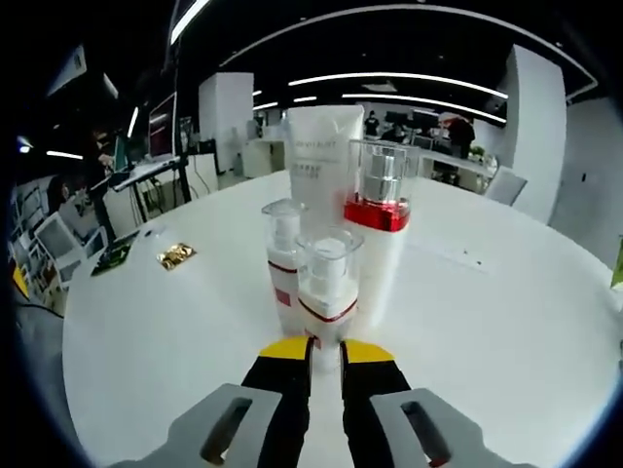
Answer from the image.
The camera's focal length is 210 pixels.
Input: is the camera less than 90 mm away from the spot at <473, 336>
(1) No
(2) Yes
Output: (1)
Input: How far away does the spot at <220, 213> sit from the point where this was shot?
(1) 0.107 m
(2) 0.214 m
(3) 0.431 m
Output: (3)
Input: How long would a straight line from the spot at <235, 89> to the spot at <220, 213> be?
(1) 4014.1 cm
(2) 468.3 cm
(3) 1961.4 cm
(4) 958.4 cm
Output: (2)
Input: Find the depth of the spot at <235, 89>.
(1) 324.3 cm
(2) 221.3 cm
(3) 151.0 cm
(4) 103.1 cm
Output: (1)
